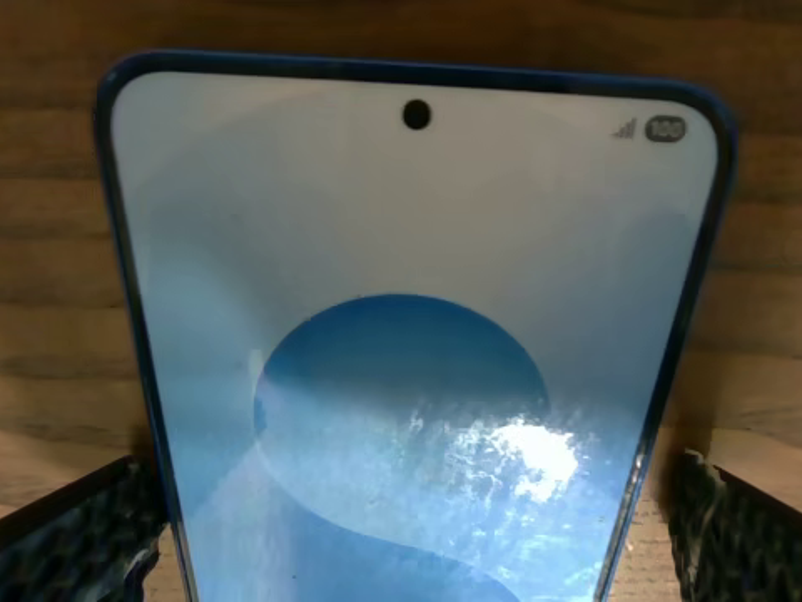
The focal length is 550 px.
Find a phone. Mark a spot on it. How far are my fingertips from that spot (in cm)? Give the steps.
Where the fingertips would meet: pixel (416, 493), depth ≈ 9.5 cm
Phone: pixel (415, 233), depth ≈ 6.7 cm
Forward = object depth - fingertip depth = 6.7 - 9.5 = -2.8 cm
Right of the fingertips ≈ 0.0 cm
Down from the fingertips ≈ -4.2 cm
Distance = √(forward² + right² + down²) = √((-2.8)² + 0.0² + (-4.2)²) = 5.0 cm
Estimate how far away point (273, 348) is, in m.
0.074
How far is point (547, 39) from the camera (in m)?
0.066
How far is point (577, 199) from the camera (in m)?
0.066
